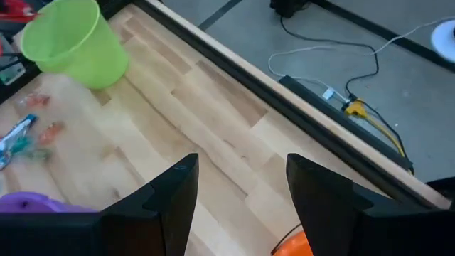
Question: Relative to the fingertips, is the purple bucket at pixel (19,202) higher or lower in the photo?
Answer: lower

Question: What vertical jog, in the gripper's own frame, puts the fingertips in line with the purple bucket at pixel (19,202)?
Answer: down: 11.5 cm

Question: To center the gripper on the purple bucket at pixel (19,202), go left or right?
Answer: left

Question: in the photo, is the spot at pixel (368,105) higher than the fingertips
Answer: yes

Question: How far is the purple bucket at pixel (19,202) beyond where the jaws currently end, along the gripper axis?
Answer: 11.5 cm

